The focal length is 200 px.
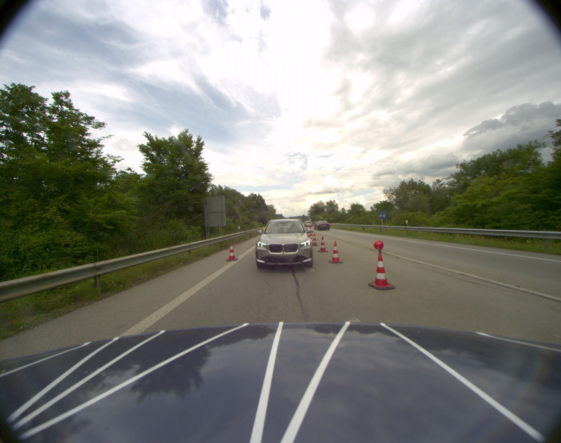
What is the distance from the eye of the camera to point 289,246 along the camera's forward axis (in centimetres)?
581

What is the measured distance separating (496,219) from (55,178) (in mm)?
22808

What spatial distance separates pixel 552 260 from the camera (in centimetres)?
686

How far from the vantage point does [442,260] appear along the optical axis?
7.40 metres

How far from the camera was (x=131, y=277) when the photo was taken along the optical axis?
5766 mm

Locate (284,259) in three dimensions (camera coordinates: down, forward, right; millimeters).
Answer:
(1037, 5705, 97)

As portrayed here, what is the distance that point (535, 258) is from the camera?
7.13 m

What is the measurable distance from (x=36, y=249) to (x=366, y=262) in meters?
9.53

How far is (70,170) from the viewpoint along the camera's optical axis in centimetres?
654

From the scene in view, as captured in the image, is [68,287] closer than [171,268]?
Yes

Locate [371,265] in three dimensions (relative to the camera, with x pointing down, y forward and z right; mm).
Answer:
(1495, 7052, 3206)

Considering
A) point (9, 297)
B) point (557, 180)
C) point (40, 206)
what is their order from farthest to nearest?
point (557, 180) > point (40, 206) > point (9, 297)

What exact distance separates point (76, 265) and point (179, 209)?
9.87 metres

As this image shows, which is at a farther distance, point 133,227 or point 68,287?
point 133,227

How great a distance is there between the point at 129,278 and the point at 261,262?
380cm

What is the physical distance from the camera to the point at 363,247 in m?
11.5

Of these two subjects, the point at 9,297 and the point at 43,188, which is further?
the point at 43,188

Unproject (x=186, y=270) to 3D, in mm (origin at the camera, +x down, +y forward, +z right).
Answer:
(1703, 7137, -3438)

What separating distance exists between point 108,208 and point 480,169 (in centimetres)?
8555

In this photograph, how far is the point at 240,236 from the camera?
1587 cm

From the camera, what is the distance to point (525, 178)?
14.6 metres

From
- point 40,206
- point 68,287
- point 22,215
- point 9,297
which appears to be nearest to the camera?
point 9,297

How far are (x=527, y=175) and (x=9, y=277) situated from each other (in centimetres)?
2743
